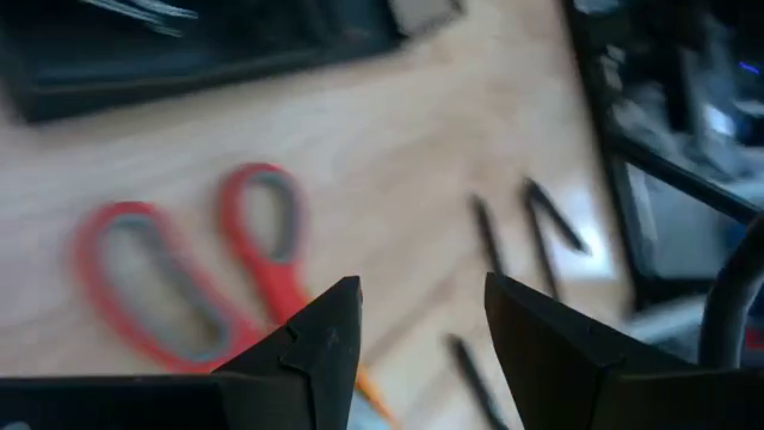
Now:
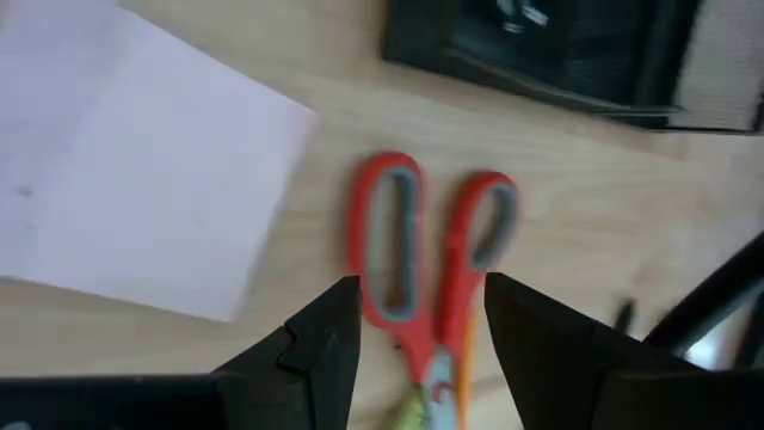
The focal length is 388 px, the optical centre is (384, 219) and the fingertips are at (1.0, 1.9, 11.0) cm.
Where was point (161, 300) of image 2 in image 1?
out of view
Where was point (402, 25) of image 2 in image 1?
[16, 85]
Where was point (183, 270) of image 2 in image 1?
out of view
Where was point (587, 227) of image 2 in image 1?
[390, 162]
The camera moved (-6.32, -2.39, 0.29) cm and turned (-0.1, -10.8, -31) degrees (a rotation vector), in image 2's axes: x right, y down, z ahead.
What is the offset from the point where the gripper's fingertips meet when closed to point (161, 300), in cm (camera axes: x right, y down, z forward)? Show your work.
In image 1: out of view, so can't triangulate
Depth ≈ 12.6 cm
Right of the camera = (x - centre x) · depth / focal length = (161 - 384) · 12.6 / 388 = -7.2 cm
Down from the camera = (y - centre y) · depth / focal length = (300 - 219) · 12.6 / 388 = 2.6 cm
From the fingertips = (right, down, depth) - fingertips = (-7.2, 2.6, 12.6) - (1.0, 1.9, 11.0) = (-8.2, 0.7, 1.6) cm
Is that point where the fingertips would close? no
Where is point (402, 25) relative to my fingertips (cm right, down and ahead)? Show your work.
In image 1: (16, 85)
Lens distortion: small
Without the rotation = (16, 85) rotated by (0.1, 10.8, 31) degrees = (233, -32)
Disparity in x = 233 - 402 = -169 px
Pixels from centre = 233 - 384 = -151 px
Depth = (focal length · move right - pixels from centre · move ahead) / disparity = (388 · (-6.32) - (-151) · 0.29) / (-169) = (-2452.16 - (-43.79)) / (-169) = -2408.37 / (-169) = 14.3 cm
Right of the camera = (x - centre x) · depth / focal length = (402 - 384) · 14.3 / 388 = 0.7 cm
Down from the camera = (y - centre y) · depth / focal length = (25 - 219) · 14.3 / 388 = -7.2 cm
From the fingertips = (right, down, depth) - fingertips = (0.7, -7.2, 14.3) - (1.0, 1.9, 11.0) = (-0.3, -9.1, 3.3) cm
Is that point where the fingertips would close? no
